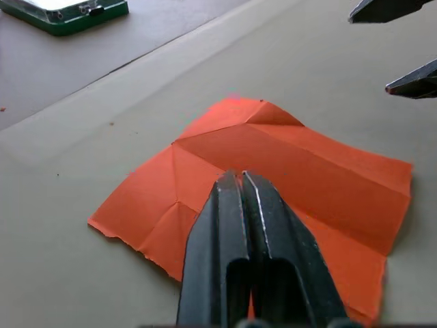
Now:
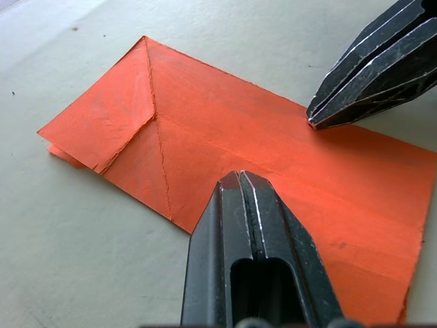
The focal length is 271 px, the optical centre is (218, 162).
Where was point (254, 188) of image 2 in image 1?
on the gripper
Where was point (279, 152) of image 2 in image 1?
hidden
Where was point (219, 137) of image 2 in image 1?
hidden
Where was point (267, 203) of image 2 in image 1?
on the gripper
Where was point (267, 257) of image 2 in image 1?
on the gripper
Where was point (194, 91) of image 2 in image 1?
hidden
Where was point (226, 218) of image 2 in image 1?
on the gripper
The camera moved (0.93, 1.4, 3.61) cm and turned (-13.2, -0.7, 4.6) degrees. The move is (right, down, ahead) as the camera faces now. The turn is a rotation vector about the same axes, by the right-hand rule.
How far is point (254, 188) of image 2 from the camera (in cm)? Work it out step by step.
Match in image 1: it moves with the camera, so can't triangulate
Estimated depth ≈ 7.6 cm
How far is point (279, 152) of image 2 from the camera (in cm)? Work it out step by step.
Match in image 1: hidden, so can't triangulate
Estimated depth ≈ 10.8 cm
